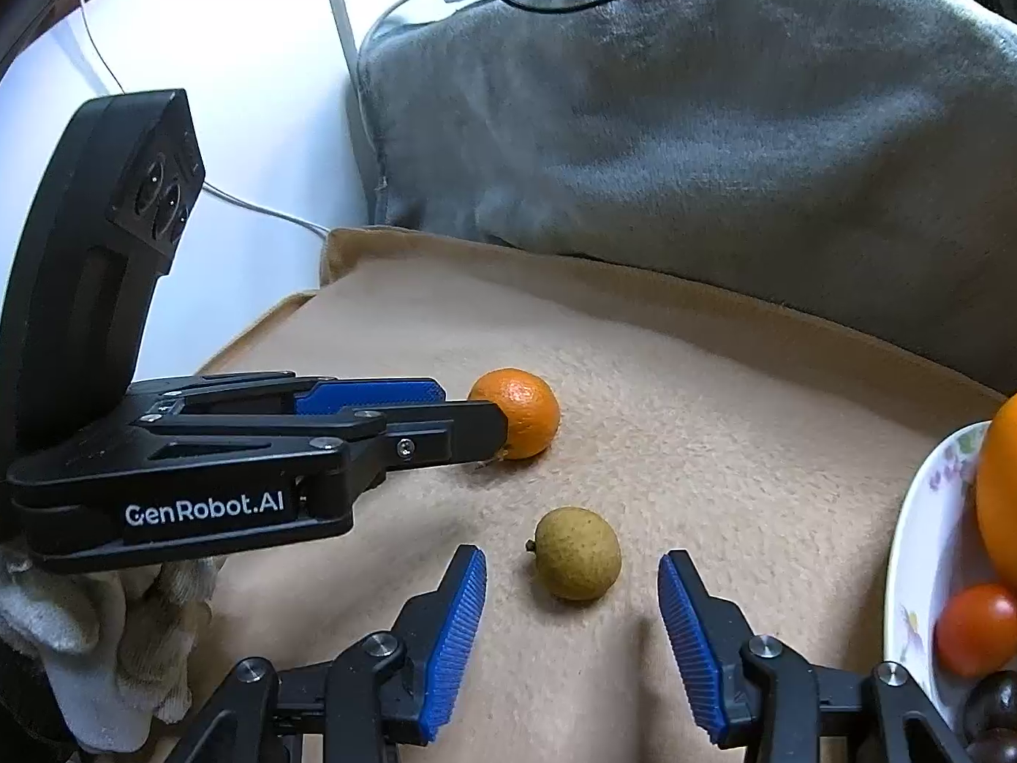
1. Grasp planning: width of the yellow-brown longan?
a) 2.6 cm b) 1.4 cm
a
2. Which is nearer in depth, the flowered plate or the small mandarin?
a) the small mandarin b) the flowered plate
b
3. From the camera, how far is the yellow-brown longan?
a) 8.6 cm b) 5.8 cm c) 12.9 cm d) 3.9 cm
c
